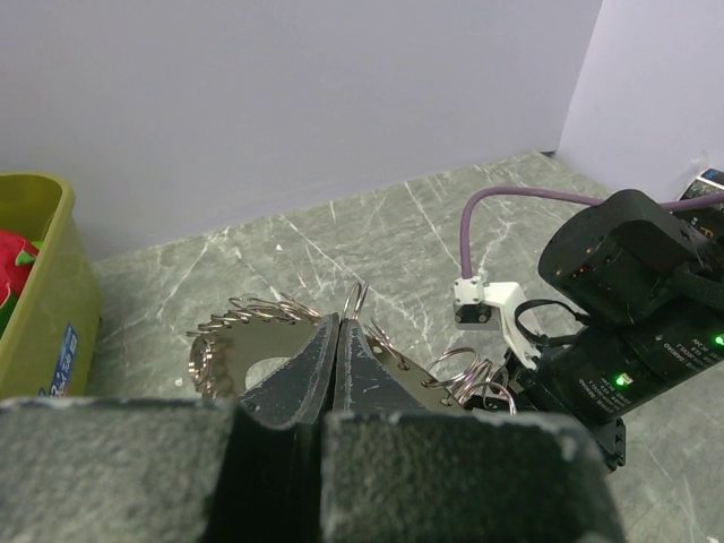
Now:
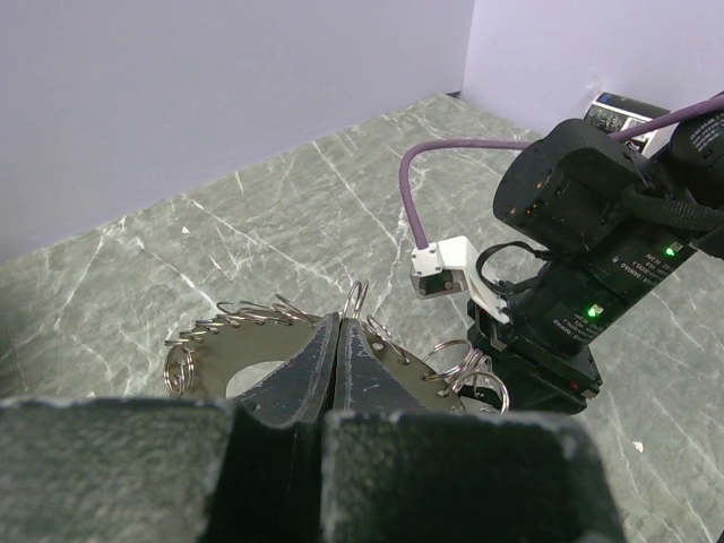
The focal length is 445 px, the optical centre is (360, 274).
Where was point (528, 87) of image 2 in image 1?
[627, 155]
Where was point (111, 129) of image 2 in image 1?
[233, 151]
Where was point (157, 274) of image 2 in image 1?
[250, 283]
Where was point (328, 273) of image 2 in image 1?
[405, 307]
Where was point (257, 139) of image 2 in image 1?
[355, 174]
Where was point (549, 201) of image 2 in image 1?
moved
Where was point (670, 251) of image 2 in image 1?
moved
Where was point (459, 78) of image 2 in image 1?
[556, 139]
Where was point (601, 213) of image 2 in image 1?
moved
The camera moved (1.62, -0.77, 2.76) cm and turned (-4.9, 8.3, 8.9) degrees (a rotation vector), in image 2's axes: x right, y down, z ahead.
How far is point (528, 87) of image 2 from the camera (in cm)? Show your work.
Match in image 1: (627, 155)
Lens distortion: small
Corrected for the turn = (627, 155) rotated by (4.9, -8.3, -8.9) degrees = (529, 89)
Shift in y = 89 - 87 = 2 px, too small to triangulate
Estimated depth ≈ 81.2 cm
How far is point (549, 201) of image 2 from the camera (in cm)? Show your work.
Match in image 1: it moved, so can't triangulate
Estimated depth ≈ 24.8 cm
